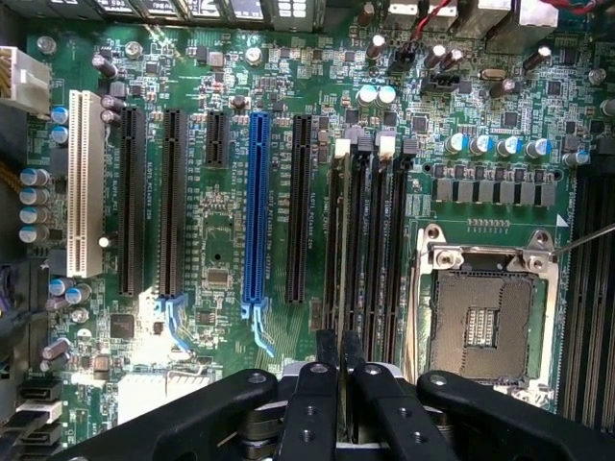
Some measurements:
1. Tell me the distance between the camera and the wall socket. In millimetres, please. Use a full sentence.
I don't see any wall socket in this image.
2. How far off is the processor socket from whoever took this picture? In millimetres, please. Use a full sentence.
Along the camera's viewing axis, the processor socket is 191 mm out.
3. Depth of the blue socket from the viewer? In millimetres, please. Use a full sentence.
From the viewpoint of this photo, the blue socket is 179 mm away.
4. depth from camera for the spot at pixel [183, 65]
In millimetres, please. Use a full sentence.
From the viewpoint of this photo, the spot at pixel [183, 65] is 181 mm away.
